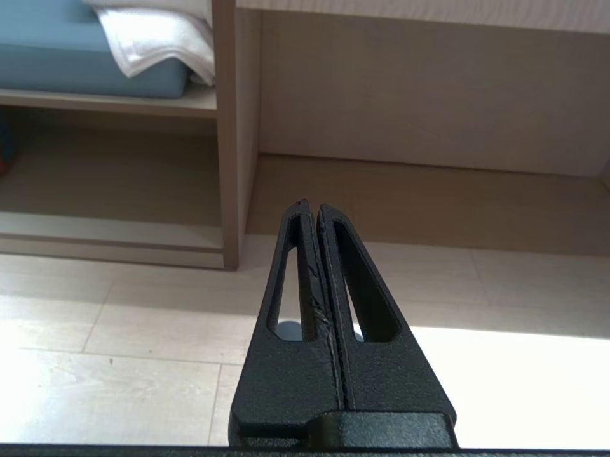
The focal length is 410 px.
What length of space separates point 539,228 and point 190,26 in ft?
3.570

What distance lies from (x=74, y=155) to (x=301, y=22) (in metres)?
0.754

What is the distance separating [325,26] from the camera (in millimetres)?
1119

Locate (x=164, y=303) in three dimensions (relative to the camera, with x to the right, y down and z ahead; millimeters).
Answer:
(-321, 172, 920)

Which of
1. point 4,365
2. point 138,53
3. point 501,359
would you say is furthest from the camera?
point 501,359

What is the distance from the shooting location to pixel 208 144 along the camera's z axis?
1266 mm

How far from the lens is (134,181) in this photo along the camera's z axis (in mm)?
1105

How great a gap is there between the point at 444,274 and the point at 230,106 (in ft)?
2.246

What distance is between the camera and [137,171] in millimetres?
1135

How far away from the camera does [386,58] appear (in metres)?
1.178

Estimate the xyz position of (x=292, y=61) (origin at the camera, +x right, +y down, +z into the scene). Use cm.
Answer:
(-3.7, -48.4, 118.5)

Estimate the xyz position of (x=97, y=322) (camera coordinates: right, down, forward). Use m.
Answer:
(-0.453, 0.206, 0.866)

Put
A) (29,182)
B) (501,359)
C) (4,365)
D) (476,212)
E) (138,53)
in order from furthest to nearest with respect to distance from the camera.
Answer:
1. (476,212)
2. (29,182)
3. (501,359)
4. (4,365)
5. (138,53)

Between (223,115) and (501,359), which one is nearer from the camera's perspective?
(223,115)

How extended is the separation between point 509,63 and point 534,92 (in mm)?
134

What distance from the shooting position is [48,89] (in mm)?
720

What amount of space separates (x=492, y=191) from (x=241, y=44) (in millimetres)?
973

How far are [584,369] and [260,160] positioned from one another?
3.346ft

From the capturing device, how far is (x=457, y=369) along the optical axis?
2.869 ft

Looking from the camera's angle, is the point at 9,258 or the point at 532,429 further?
the point at 9,258

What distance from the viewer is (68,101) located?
2.356 feet

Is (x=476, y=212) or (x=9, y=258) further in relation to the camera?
(x=476, y=212)

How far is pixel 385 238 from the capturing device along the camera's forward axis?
44.92 inches
